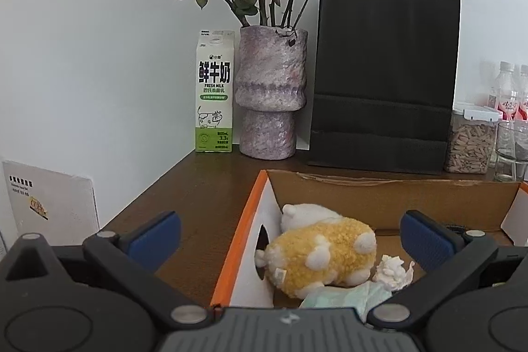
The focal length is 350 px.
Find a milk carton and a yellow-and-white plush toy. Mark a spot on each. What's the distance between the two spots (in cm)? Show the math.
Milk carton: at (215, 48), depth ≈ 61.5 cm
Yellow-and-white plush toy: at (323, 247), depth ≈ 25.5 cm
Gap in the image plane ≈ 28.8 cm
Depth gap = 61.5 − 25.5 = 36.0 cm
Total distance = √(gap in the image plane² + depth gap²) = √(28.8² + 36.0²) = 46.1 cm
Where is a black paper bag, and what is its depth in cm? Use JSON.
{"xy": [387, 48], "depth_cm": 57.3}
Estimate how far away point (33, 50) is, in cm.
75.2
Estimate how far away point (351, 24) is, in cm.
57.4
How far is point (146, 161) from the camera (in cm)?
77.9
